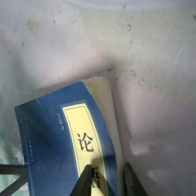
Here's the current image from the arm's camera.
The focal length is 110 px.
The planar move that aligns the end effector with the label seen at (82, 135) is 0.7 inches to the left and 1.0 inches up.
